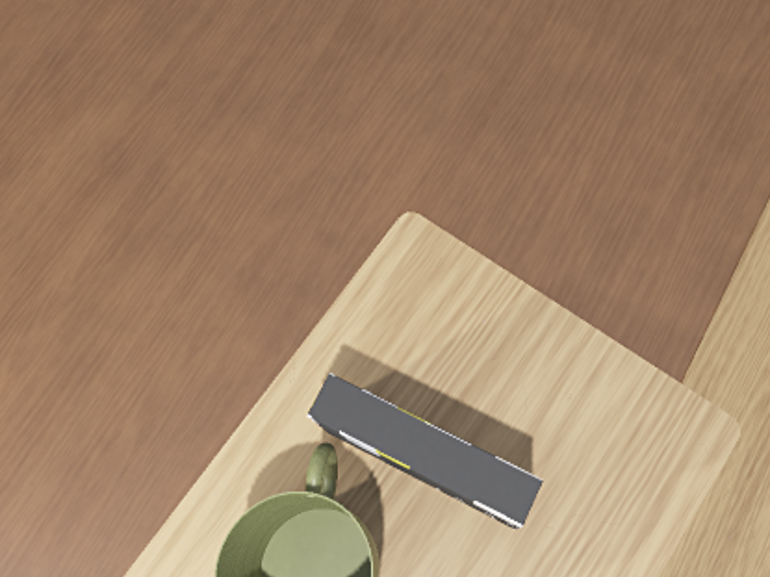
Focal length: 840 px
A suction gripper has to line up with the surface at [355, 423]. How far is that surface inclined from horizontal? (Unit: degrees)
0 deg.
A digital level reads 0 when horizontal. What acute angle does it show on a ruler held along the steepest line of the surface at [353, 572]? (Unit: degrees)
0 deg.
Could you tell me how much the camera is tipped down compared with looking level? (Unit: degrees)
72 deg.
